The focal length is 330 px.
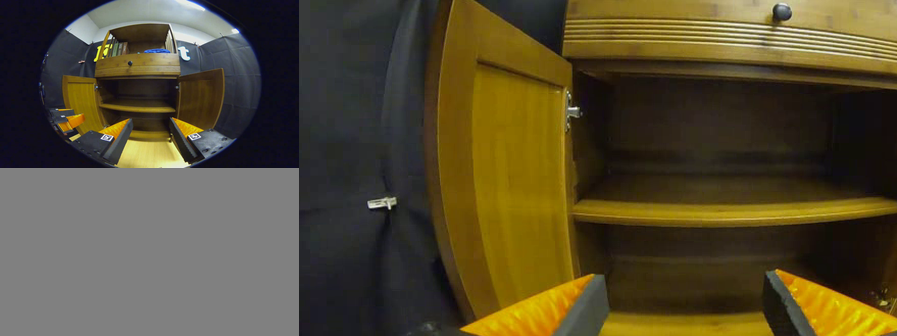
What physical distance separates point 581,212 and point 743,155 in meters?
0.46

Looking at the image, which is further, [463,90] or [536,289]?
[536,289]

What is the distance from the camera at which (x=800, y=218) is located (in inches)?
15.36

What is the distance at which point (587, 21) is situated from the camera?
15.14 inches

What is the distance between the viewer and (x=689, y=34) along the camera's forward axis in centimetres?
36.1

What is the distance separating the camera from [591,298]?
0.453 feet

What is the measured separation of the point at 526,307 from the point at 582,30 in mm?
371

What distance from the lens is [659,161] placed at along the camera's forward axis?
759 mm

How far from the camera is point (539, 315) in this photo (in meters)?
0.12

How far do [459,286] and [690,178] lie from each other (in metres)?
0.58

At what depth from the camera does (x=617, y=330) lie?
0.56 meters

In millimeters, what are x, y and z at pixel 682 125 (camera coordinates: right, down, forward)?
(198, -113, 734)

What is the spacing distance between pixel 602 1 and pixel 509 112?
0.814 feet

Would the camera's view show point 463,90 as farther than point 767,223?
No

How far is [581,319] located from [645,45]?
1.166 ft

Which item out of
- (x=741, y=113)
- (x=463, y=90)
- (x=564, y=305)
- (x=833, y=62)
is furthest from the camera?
(x=741, y=113)

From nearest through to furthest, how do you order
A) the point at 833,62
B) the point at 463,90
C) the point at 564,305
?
the point at 564,305 < the point at 463,90 < the point at 833,62

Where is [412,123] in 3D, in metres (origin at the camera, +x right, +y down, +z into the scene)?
(-0.577, -0.121, 0.880)

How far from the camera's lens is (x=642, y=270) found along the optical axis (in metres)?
0.81

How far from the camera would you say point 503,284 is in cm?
22.2

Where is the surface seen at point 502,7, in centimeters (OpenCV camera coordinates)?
(-30.7, -50.0, 81.8)

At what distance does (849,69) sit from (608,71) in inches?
13.17

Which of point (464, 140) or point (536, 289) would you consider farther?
point (536, 289)
